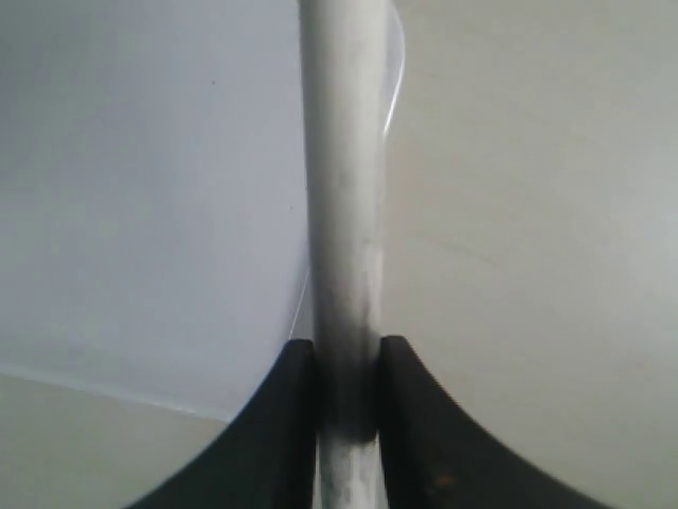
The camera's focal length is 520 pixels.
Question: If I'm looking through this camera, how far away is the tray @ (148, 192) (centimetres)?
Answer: 20.3 centimetres

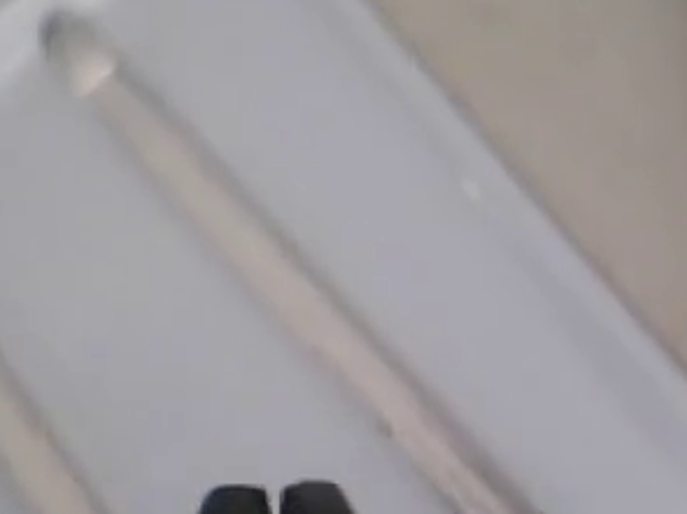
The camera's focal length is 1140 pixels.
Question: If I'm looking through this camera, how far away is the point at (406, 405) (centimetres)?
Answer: 31.9 centimetres

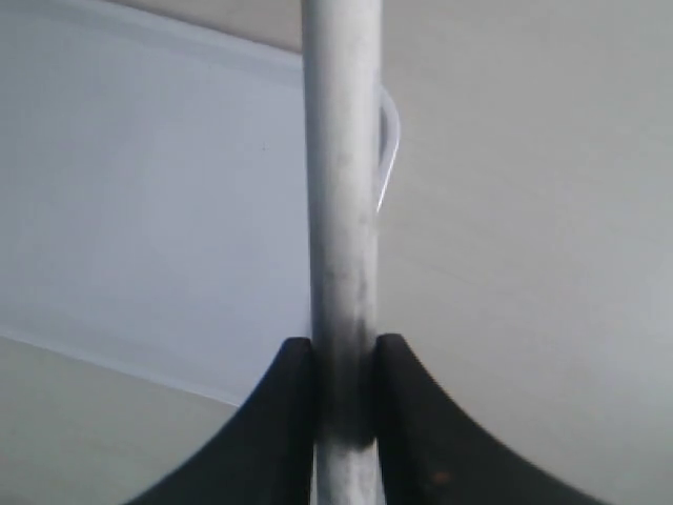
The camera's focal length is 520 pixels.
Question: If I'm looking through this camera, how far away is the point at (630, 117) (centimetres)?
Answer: 25.5 centimetres

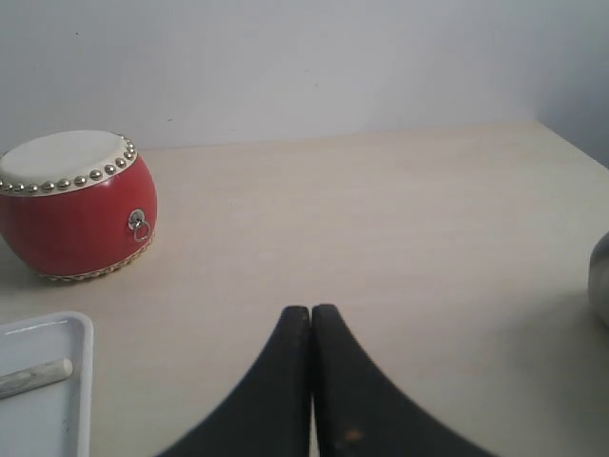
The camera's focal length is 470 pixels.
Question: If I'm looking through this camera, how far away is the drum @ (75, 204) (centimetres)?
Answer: 37.8 centimetres

